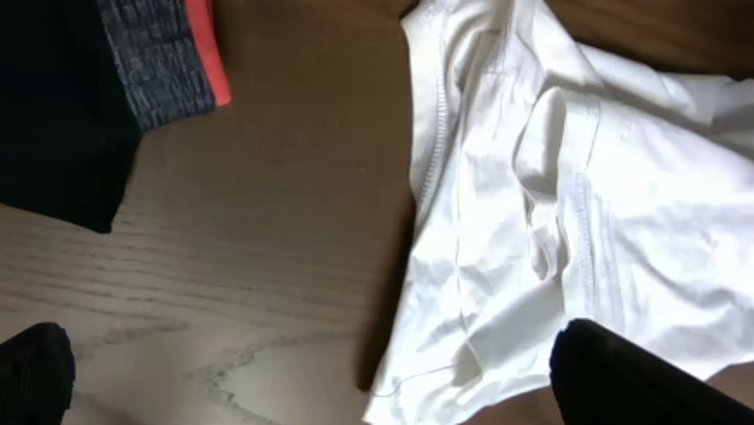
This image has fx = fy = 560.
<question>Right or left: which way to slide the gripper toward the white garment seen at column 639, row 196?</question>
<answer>right</answer>
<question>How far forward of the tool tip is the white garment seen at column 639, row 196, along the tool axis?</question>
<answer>~22.6 centimeters</answer>
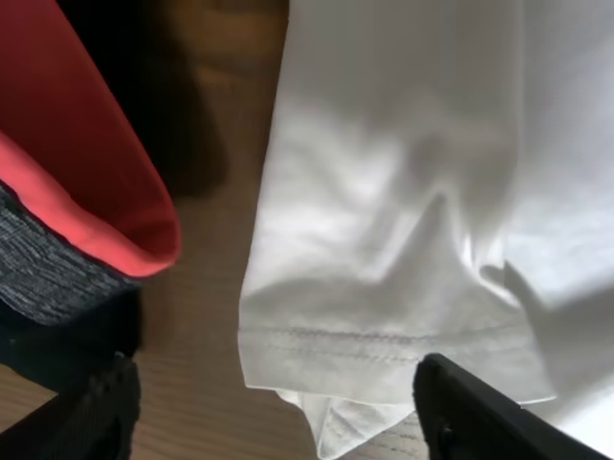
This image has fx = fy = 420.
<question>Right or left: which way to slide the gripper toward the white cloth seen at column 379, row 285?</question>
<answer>right</answer>
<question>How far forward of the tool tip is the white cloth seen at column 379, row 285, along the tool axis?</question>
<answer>~5.1 centimeters</answer>
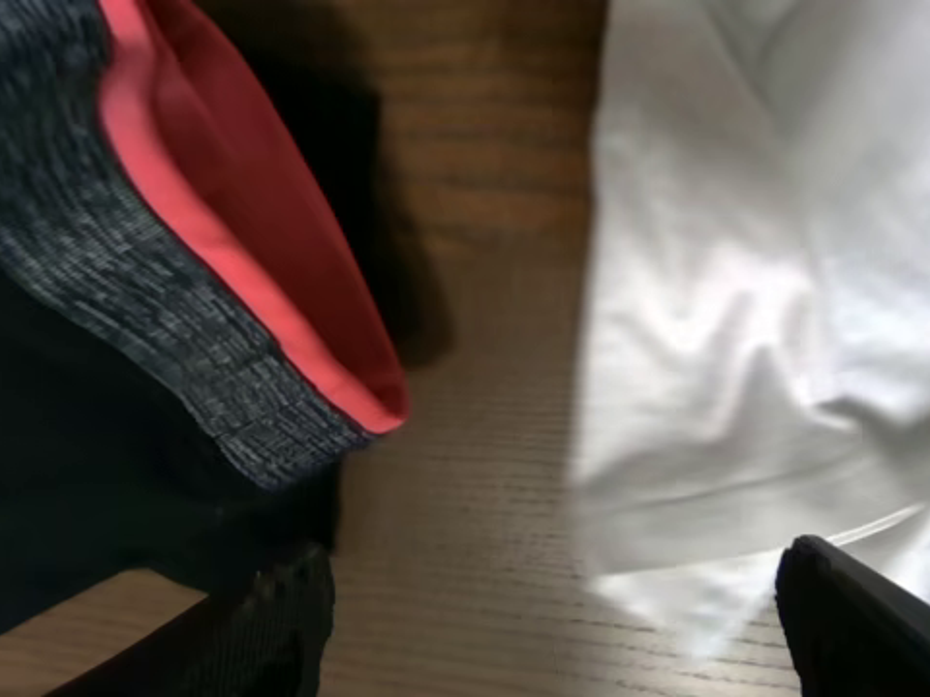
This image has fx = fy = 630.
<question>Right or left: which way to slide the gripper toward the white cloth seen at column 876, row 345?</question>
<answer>right</answer>
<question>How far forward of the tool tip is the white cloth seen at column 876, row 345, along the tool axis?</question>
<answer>~11.0 centimeters</answer>
